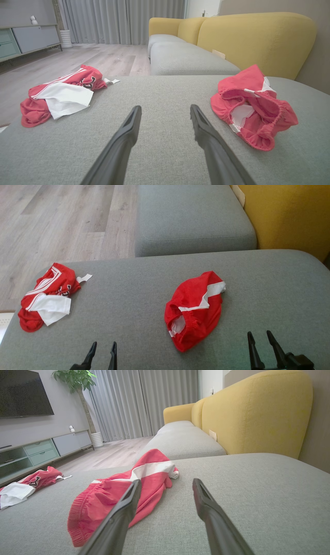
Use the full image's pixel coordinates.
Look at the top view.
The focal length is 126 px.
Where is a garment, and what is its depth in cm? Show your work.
Position in the image: (252, 112)
Edge pixels: (230, 128), (275, 90)
Size in pixels = sqrt((275 - 230)^2 + (128 - 90)^2) = 59 px
Physical size: about 11.6 cm
Depth = focal length * physical size / size in pixels = 126 * 11.6 / 59 = 24.8 cm
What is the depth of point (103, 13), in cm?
317.0
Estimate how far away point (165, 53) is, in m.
0.982
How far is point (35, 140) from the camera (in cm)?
21.8
